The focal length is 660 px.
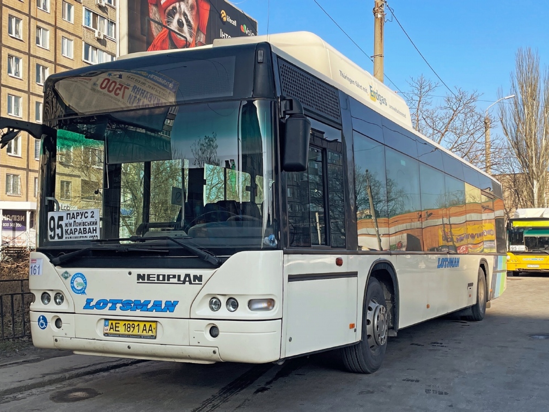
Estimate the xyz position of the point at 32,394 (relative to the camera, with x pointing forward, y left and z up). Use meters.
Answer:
(6.52, 2.40, -1.87)

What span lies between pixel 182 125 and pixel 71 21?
4564cm

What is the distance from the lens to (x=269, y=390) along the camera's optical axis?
6.71 m

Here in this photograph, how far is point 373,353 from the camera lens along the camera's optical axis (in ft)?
25.0

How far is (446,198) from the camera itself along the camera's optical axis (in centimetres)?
1130

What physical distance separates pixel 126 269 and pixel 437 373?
3.99 meters

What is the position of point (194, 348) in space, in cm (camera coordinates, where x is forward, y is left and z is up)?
(562, 68, -121)

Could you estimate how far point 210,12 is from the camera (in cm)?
3585

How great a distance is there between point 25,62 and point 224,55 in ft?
139

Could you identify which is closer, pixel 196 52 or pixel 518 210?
pixel 196 52

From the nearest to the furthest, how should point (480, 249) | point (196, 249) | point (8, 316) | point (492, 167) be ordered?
point (196, 249) → point (8, 316) → point (480, 249) → point (492, 167)

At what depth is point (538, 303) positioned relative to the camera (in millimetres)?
17999

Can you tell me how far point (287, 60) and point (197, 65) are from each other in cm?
85

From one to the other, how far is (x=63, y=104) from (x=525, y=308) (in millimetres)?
13523

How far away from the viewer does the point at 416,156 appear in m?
9.94

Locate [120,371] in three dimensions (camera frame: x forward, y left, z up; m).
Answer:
(7.67, 1.79, -1.93)

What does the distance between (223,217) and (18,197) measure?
41697mm

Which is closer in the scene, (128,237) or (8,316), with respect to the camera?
(128,237)

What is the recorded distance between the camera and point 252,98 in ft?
18.8

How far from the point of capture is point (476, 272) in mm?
13154

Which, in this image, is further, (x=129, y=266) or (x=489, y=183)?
(x=489, y=183)

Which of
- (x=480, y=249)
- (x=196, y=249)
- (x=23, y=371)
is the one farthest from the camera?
(x=480, y=249)

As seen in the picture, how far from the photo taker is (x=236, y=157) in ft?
18.6
